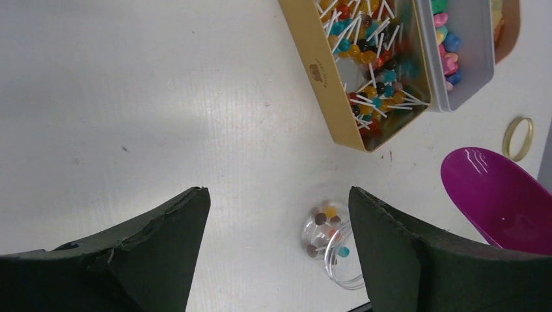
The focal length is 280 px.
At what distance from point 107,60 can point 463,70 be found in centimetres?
41.8

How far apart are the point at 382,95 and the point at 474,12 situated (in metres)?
0.143

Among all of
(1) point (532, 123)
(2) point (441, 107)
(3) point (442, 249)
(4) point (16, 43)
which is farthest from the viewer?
(1) point (532, 123)

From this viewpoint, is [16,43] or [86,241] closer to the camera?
[86,241]

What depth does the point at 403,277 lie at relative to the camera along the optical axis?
3.25 inches

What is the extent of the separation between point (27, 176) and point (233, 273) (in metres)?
0.205

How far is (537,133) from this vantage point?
572mm

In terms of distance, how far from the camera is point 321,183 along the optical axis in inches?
13.36

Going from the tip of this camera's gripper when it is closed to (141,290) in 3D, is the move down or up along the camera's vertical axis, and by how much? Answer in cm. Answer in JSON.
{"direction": "down", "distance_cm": 1.9}

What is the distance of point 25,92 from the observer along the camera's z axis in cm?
19.7

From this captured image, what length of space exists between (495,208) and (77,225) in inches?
13.64

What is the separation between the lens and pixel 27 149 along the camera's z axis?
8.05 inches

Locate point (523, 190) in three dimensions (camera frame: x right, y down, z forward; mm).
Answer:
(196, 26, 224)

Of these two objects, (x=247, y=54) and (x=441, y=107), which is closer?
(x=247, y=54)

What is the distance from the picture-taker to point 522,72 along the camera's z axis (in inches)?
19.58

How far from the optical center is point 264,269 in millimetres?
328

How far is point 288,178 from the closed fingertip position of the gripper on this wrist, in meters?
0.166

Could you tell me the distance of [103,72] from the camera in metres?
0.215

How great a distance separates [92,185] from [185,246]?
0.532 ft

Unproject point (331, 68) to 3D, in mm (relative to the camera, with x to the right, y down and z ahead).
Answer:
(46, -82, 257)

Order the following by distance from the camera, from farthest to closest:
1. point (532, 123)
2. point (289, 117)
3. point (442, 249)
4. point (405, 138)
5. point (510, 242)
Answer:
point (532, 123), point (405, 138), point (289, 117), point (510, 242), point (442, 249)

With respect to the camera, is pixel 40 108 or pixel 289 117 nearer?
pixel 40 108

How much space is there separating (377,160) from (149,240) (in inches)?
13.30

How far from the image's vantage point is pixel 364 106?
0.318 m

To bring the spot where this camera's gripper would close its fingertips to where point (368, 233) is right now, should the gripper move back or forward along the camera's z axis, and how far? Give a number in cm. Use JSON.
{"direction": "back", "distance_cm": 3.5}

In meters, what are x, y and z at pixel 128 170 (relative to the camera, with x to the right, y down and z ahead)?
(-0.129, 0.010, 0.238)

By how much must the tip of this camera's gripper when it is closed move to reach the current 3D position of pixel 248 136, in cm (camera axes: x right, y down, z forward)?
(-3.0, -4.0, 13.3)
